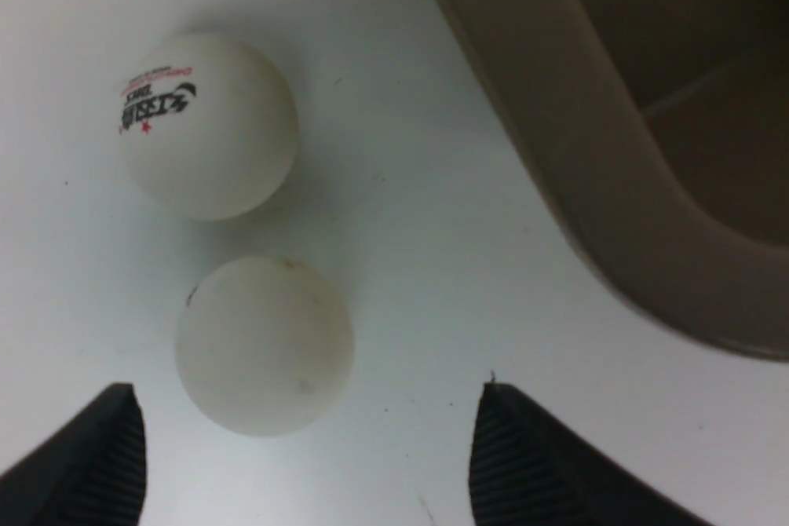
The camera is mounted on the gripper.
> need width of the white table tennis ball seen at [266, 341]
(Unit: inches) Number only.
1.5
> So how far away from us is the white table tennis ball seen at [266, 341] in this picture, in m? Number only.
0.142
